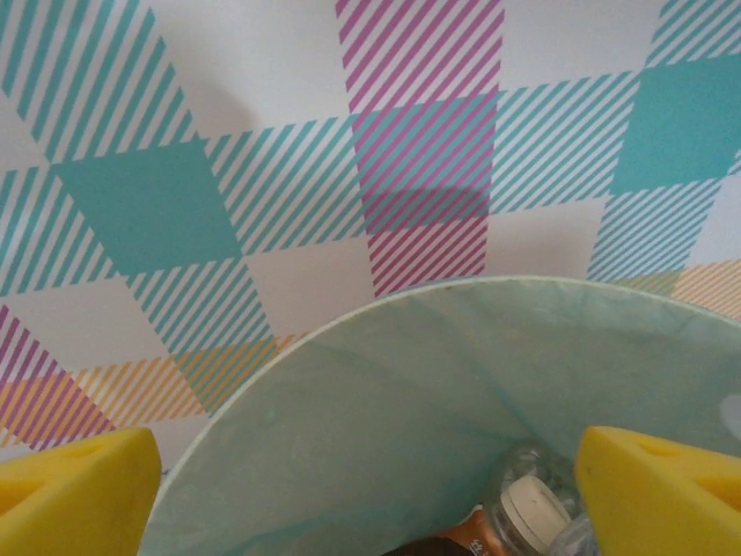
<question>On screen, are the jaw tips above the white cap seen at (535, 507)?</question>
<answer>Yes</answer>
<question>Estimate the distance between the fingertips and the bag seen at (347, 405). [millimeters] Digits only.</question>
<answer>108</answer>
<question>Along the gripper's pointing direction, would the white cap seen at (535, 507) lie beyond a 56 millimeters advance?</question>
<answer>Yes</answer>
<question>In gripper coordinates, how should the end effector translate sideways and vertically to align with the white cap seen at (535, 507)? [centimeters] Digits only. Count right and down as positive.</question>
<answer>(+8.6, +13.0)</answer>
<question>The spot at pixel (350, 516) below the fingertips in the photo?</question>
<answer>Yes</answer>
